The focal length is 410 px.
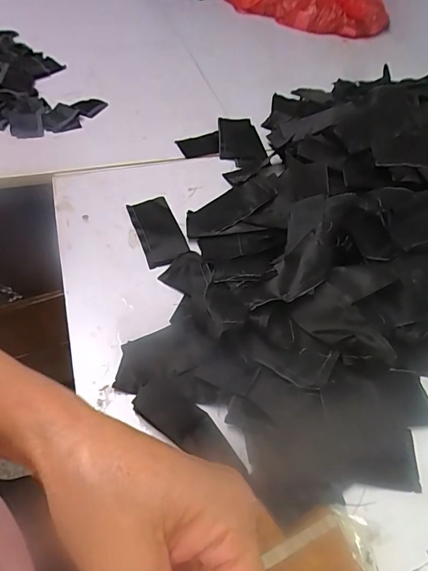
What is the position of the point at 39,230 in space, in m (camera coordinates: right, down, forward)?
(-0.298, -0.095, 0.721)

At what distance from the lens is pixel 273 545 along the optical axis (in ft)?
1.015

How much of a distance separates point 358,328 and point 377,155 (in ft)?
0.994

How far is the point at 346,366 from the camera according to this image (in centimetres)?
40.2

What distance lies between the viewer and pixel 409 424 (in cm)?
38.2

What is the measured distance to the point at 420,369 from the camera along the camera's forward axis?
417 mm

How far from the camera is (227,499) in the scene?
16.1 cm

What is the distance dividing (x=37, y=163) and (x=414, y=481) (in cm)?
69.0

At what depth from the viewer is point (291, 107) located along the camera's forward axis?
749 millimetres

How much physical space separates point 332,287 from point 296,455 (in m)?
0.171

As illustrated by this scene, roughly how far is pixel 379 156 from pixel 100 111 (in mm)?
481

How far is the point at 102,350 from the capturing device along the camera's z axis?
421mm

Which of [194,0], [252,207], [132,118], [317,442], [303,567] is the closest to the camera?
[303,567]

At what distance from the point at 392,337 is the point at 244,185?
0.284 m

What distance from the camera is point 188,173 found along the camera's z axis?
0.614 meters

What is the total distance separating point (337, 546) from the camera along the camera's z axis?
310mm

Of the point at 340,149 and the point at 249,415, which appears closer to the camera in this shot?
the point at 249,415

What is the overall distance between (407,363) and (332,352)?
8.3cm

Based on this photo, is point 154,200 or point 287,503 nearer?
point 287,503

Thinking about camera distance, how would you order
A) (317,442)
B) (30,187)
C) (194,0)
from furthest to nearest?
(194,0)
(30,187)
(317,442)

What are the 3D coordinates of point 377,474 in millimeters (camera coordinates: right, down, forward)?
(141, 163, 352)

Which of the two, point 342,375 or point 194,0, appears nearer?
point 342,375

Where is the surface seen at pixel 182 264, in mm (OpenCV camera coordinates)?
(-37, -25, 491)
